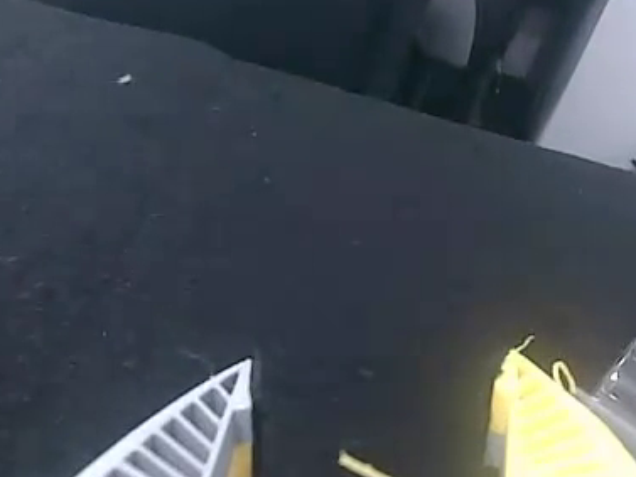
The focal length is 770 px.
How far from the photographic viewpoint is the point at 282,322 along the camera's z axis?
292 mm

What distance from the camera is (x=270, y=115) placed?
1.330 ft

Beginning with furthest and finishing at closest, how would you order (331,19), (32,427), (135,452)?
(331,19)
(32,427)
(135,452)

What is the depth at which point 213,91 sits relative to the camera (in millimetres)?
411

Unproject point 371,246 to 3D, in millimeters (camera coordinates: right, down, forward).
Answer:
(24, 4, 339)

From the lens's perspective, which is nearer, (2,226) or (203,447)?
(203,447)

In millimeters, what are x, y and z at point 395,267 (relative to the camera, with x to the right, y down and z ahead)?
(34, 13, 332)

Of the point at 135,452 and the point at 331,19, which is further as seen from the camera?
the point at 331,19

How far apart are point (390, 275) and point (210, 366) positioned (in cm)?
9.5

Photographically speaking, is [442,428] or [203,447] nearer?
[203,447]

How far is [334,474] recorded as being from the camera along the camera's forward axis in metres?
0.24

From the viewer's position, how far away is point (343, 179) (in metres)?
0.38

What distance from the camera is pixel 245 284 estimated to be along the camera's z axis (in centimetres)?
30.4

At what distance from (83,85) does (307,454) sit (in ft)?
0.76

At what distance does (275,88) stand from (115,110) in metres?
0.09

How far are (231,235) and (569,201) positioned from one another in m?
0.19

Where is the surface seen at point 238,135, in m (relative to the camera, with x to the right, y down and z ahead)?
(-0.040, -0.051, 0.385)

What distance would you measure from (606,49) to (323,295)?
5.286 feet

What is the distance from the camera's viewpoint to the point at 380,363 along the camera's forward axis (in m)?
0.29

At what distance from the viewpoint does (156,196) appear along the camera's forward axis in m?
0.33

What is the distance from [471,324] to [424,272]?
33 mm

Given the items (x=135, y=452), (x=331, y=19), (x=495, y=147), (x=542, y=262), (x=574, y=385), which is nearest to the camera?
(x=135, y=452)

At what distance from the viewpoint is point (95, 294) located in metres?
0.28
